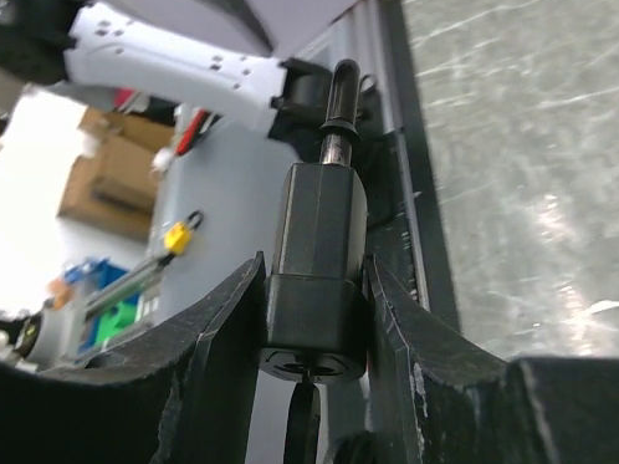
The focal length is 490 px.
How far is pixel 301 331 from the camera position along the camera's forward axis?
110 millimetres

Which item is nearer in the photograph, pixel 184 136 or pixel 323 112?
pixel 323 112

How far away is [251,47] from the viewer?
79.8 centimetres

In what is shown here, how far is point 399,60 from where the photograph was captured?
24.23 inches

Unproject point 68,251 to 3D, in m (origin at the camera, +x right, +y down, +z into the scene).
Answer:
(-1.136, 0.092, 2.360)

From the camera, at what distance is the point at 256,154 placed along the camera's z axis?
2.574 feet

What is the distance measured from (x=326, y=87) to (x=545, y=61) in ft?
0.70

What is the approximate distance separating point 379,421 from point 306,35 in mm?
767

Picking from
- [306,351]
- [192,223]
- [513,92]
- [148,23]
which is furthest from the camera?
[192,223]

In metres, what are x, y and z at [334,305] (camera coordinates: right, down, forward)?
(0.006, 0.016, 0.111)

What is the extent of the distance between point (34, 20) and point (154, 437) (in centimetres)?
46.6

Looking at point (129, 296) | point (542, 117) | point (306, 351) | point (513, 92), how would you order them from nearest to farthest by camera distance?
point (306, 351) < point (542, 117) < point (513, 92) < point (129, 296)

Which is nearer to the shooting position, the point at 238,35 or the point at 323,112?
the point at 323,112

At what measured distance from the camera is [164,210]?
38.08 inches

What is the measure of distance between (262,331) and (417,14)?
611 mm

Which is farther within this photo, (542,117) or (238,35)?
(238,35)

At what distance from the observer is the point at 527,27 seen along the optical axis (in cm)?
47.9

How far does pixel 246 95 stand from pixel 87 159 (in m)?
2.29

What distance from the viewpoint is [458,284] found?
1.434 feet

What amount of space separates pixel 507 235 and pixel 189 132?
27.35 inches

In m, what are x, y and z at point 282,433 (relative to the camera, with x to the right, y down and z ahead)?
(-0.028, 0.212, 0.526)

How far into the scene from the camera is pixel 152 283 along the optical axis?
884 millimetres

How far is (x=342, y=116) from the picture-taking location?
139mm
